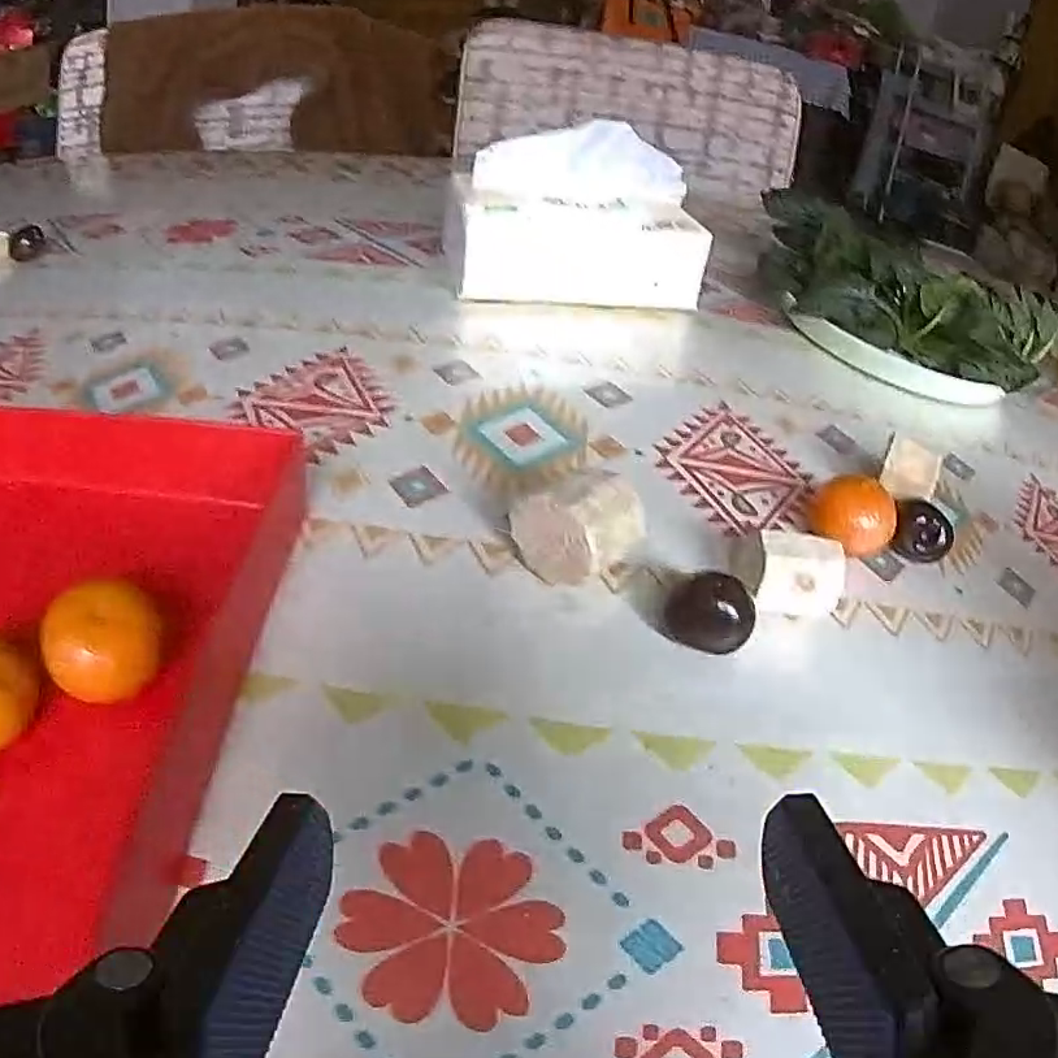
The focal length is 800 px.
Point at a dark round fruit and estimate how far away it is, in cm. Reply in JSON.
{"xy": [707, 615], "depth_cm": 24.3}
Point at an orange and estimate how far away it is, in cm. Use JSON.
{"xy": [100, 632], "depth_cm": 18.9}
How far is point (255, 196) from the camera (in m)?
0.526
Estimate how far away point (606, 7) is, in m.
2.004
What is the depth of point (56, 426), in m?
0.248
